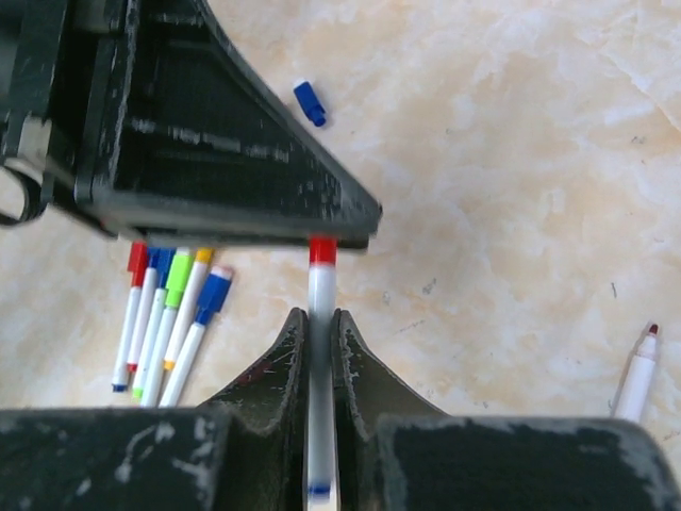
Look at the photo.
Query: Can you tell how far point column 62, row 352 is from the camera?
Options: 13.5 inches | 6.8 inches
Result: 13.5 inches
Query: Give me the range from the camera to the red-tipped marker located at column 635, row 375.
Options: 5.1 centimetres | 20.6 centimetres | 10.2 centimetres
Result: 20.6 centimetres
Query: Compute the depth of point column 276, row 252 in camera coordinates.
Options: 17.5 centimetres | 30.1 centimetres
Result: 30.1 centimetres
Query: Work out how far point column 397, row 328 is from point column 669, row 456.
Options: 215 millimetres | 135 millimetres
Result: 135 millimetres
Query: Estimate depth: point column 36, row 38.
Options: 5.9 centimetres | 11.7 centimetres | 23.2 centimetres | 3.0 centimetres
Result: 11.7 centimetres
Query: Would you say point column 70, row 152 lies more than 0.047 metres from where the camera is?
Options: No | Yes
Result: Yes
